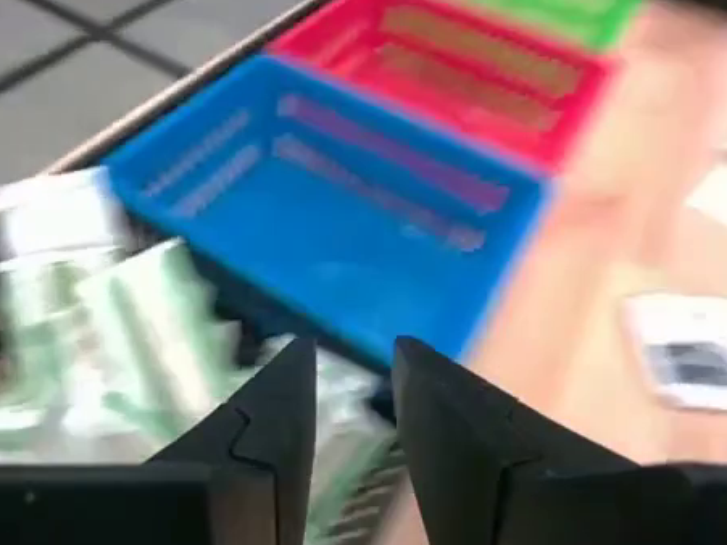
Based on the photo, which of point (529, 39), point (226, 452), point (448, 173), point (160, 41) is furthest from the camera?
point (160, 41)

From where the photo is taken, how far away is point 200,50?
1831 mm

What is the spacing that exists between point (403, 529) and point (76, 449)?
0.373 ft

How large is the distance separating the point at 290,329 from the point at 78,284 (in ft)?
0.245

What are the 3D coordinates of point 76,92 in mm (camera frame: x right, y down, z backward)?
(-942, -591, -1617)

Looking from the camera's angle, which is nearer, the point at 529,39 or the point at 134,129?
the point at 134,129

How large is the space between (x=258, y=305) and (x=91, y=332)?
56 mm

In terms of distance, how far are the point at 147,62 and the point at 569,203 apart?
6.009 feet

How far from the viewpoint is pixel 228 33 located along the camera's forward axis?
1.922 metres

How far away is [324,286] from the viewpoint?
24.1 cm

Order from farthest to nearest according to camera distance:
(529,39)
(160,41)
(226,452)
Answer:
(160,41) > (529,39) > (226,452)

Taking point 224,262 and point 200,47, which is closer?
point 224,262

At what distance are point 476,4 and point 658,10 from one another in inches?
6.66

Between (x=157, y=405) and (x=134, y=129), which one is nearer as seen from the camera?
(x=157, y=405)

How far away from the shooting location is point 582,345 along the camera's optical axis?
0.245m

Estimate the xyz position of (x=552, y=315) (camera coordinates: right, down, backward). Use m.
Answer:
(0.087, 0.020, -0.254)

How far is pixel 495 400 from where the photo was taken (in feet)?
0.254

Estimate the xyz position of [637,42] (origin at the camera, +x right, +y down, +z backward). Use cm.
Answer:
(20.9, -17.6, -42.1)

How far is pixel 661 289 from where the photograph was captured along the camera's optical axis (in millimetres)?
272

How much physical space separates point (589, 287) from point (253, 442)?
23.9 cm

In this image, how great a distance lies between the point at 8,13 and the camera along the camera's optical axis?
6.011ft

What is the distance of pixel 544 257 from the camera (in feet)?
0.903

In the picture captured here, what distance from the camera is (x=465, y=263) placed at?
259 mm
